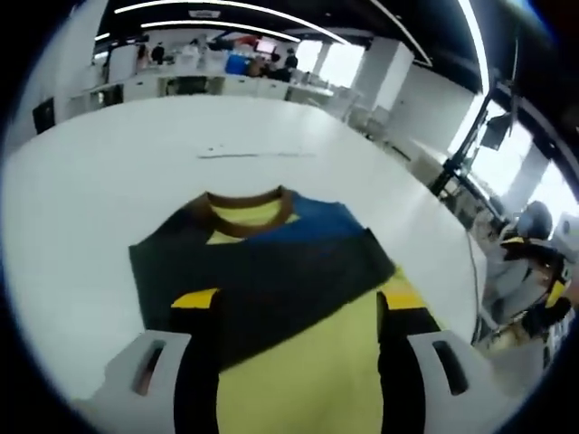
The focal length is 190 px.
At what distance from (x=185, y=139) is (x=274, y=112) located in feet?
1.449

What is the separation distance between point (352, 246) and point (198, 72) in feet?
7.439

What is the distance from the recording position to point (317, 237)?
26.3cm

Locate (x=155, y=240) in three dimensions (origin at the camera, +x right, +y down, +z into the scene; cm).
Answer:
(-16.6, 3.4, 17.8)

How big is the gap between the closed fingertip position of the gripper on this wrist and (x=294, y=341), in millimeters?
80

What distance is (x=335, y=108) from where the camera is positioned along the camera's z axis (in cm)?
216.8

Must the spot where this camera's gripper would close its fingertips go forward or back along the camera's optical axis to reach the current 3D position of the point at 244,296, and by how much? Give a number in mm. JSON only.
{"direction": "forward", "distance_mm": 48}

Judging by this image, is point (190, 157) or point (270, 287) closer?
point (270, 287)

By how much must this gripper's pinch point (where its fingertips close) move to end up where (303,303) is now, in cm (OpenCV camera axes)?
(0.9, 4.5, 6.2)

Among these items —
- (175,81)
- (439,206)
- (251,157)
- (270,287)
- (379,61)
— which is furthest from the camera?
(379,61)

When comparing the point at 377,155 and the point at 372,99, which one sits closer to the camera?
the point at 377,155

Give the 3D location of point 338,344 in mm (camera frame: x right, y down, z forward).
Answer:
(43, 137, 162)

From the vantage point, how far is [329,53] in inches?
208.58

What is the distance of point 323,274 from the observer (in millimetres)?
220

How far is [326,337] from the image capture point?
165mm

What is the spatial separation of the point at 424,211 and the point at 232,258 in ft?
1.702

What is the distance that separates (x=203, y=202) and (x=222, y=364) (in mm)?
186

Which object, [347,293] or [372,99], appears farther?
[372,99]

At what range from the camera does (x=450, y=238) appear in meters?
0.412

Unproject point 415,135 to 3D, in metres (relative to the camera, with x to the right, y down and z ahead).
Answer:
(3.014, -1.960, 3.923)

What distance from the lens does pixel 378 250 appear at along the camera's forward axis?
26.6cm

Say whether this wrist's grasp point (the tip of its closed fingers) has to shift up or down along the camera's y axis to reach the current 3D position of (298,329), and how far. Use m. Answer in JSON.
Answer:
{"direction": "down", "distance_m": 0.065}

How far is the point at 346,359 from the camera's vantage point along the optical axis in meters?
0.150

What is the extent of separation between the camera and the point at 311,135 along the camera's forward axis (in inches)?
23.59

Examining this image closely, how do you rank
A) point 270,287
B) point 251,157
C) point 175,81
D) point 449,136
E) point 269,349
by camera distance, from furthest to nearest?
point 449,136, point 175,81, point 251,157, point 270,287, point 269,349

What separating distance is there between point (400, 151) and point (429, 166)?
3108 millimetres

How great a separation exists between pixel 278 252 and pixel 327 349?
0.412ft
